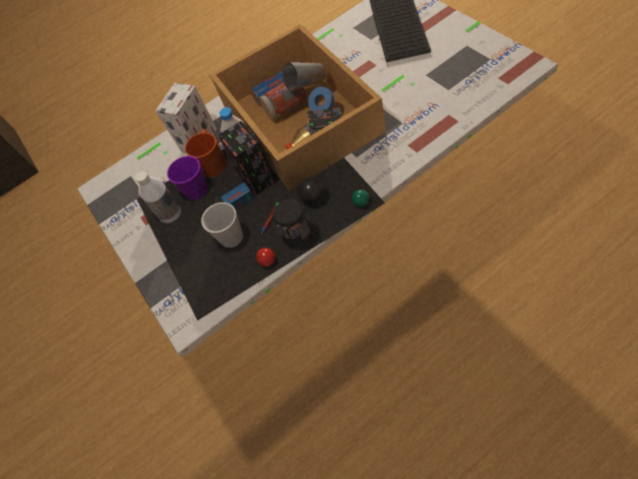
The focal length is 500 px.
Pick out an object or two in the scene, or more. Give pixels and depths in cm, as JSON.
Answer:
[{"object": "keyboard", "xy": [399, 29], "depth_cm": 149.5}, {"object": "cup", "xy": [220, 221], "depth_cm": 122.1}, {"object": "box", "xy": [238, 196], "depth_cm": 125.6}]

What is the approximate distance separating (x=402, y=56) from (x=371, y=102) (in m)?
0.316

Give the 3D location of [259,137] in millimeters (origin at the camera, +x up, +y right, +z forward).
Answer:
(250, -145, 1227)

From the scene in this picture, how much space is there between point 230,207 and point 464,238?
1.012 m

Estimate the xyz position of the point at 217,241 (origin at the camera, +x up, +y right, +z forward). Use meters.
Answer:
(-0.006, -0.250, 1.237)

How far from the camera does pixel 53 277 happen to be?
2.116 metres

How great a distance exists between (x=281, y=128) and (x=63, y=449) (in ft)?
4.369

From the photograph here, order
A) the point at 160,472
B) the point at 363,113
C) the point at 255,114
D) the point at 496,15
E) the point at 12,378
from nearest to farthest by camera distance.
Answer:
the point at 363,113 < the point at 255,114 < the point at 160,472 < the point at 12,378 < the point at 496,15

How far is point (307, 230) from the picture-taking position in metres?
1.149

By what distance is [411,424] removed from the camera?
155.8 centimetres

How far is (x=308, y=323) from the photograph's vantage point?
5.890ft

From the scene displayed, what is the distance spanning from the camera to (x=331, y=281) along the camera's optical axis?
73.41 inches

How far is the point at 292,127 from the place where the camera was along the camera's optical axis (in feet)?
4.553

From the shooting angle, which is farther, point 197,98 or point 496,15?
point 496,15

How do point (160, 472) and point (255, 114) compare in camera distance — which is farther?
point (160, 472)

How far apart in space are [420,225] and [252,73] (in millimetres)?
861

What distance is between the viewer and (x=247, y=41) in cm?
270.4

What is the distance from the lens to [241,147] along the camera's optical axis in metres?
1.168
